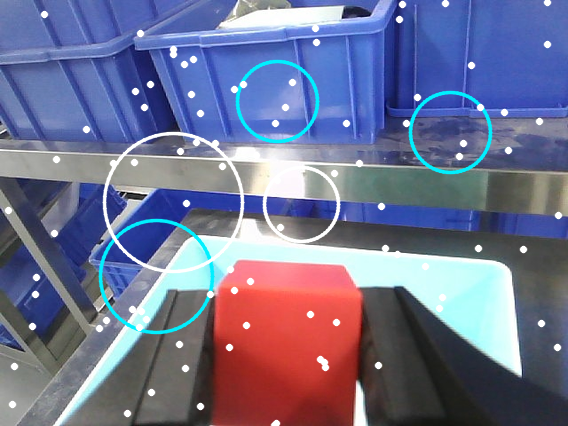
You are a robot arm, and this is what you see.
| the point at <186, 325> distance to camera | 4 in. |
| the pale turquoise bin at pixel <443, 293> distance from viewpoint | 16 in. |
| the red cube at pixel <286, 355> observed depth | 4 in. |
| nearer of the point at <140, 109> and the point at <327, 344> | The point at <327, 344>. |
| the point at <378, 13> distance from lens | 21 in. |
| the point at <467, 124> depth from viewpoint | 24 in. |
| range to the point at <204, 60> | 24 in. |
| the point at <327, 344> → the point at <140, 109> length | 26 in. |
